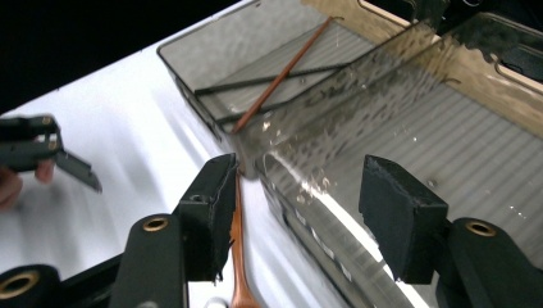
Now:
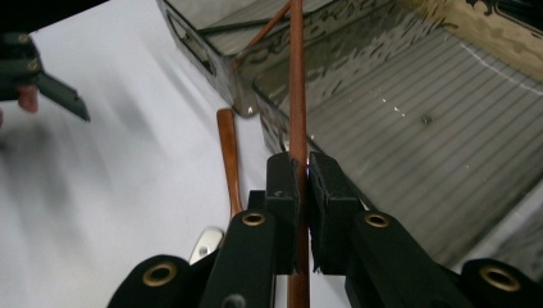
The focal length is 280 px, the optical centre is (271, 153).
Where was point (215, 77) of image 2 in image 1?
[221, 143]
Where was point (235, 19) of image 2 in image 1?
[241, 76]
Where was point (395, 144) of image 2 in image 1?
hidden
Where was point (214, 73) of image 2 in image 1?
[220, 140]
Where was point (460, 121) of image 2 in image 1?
[467, 184]
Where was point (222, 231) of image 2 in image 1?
[226, 304]
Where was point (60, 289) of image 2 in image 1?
out of view
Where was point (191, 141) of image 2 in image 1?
hidden
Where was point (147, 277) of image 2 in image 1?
on the gripper
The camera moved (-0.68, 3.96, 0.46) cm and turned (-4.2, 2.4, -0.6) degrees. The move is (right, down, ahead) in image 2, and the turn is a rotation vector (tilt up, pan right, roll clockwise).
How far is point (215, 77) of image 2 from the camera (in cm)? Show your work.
Match in image 1: (221, 143)
Lens distortion: small
With the camera's turn undone = (221, 143) rotated by (4.2, -2.4, 0.6) degrees = (209, 122)
Parallax in y = 122 - 77 = 45 px
Pixels from centre = 122 - 153 = -31 px
Depth = (focal length * move down - pixels from centre * move ahead) / parallax = (280 * 3.96 - (-31) * 0.46) / 45 = (1108.8 - (-14.26)) / 45 = 1123.06 / 45 = 25.0 cm
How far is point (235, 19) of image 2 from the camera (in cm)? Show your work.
Match in image 1: (241, 76)
Lens distortion: small
With the camera's turn undone = (241, 76) rotated by (4.2, -2.4, 0.6) degrees = (229, 53)
Parallax in y = 53 - 19 = 34 px
Pixels from centre = 53 - 153 = -100 px
Depth = (focal length * move down - pixels from centre * move ahead) / parallax = (280 * 3.96 - (-100) * 0.46) / 34 = (1108.8 - (-46)) / 34 = 1154.8 / 34 = 34.0 cm
